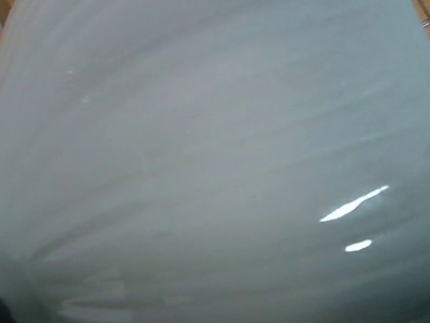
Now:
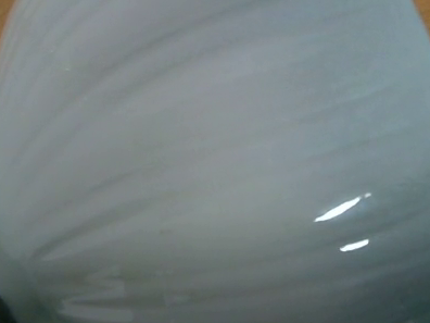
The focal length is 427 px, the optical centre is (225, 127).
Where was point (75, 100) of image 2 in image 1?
moved
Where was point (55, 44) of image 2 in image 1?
moved
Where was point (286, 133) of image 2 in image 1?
moved
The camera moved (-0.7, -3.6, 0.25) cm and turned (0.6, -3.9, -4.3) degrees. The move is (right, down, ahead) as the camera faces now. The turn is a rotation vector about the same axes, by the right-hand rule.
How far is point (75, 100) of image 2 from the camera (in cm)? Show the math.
Match in image 1: it moved, so can't triangulate
Depth ≈ 6.1 cm
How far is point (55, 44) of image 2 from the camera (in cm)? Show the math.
Match in image 1: it moved, so can't triangulate
Depth ≈ 6.4 cm
